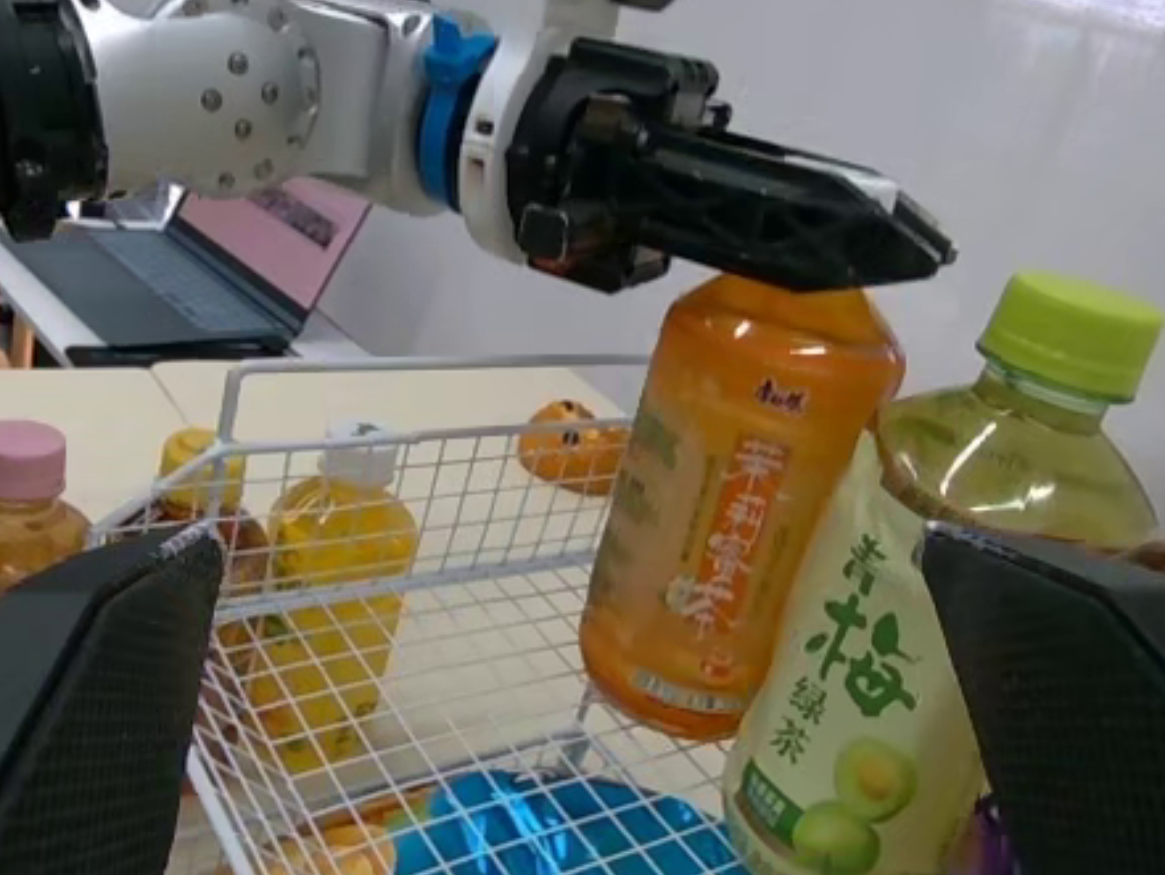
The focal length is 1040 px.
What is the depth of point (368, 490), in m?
0.424
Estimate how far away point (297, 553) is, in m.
0.415
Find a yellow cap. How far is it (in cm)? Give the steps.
Pixel: (1071, 334)
Opposite edges: (999, 303), (1146, 362)
Size in pixels = sqrt((1146 - 999)^2 + (362 - 303)^2) = 158 px
Physical size: about 3.2 cm
Depth = focal length * physical size / size in pixels = 1040 * 3.2 / 158 = 21.1 cm
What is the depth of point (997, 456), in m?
0.213
